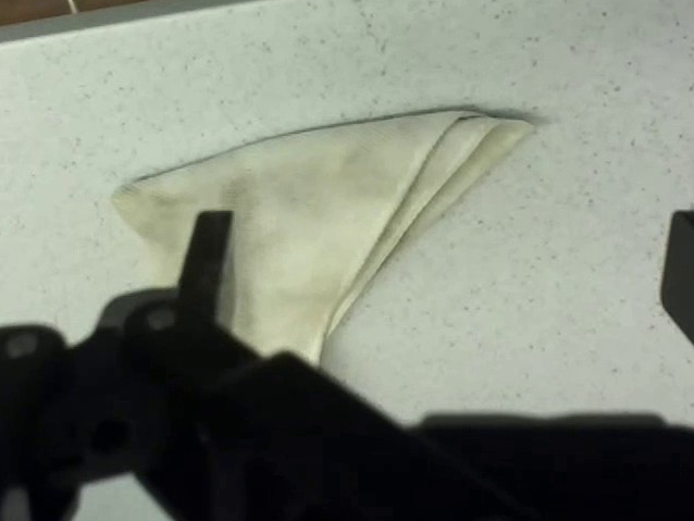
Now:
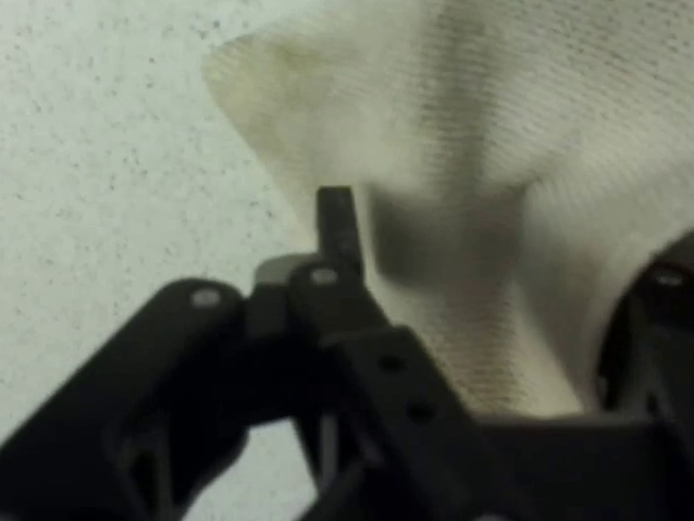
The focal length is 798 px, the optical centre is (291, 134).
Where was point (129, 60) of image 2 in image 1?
[19, 175]
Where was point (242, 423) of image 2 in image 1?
on the gripper
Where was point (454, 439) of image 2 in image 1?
on the gripper
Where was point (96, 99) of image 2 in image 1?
out of view
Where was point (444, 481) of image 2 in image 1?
on the gripper
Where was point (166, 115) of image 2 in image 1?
[40, 201]
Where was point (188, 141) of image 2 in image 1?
[52, 212]
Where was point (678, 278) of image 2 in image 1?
on the gripper
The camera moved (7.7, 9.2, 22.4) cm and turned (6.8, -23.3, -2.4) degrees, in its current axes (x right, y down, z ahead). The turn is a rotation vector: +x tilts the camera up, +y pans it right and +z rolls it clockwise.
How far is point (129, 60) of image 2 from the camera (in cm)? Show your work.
In image 1: (19, 175)
Lens distortion: small
Corrected for the turn = (19, 175) rotated by (-6.8, 23.3, 2.4) degrees = (349, 263)
Disparity in x = 349 - 129 = 220 px
Pixels from centre = 349 - 291 = 58 px
Depth = (focal length × move right - pixels from centre × move ahead) / disparity = (798 × 7.7 - 58 × 22.4) / 220 = (6144.6 - 1299.2) / 220 = 4845.4 / 220 = 22.0 cm
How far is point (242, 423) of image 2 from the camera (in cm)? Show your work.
In image 1: it moves with the camera, so can't triangulate
Depth by eye ≈ 12.0 cm
